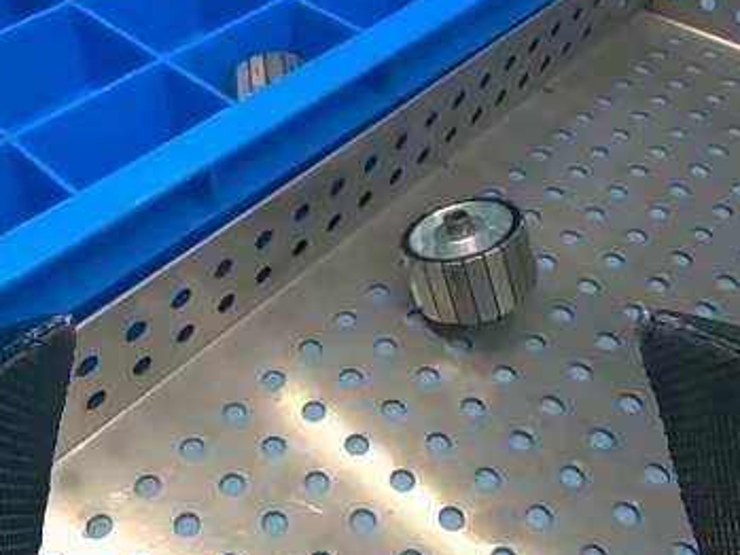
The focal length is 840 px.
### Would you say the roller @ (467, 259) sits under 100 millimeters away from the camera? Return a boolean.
false

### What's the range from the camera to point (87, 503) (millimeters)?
Close to 212 millimeters.

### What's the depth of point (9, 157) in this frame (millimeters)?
241 millimeters.

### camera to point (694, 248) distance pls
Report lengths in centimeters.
Approximately 29.4 centimeters.

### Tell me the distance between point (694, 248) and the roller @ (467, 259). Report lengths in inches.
approx 3.8 inches

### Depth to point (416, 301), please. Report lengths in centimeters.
The camera is 26.1 centimeters from point (416, 301).

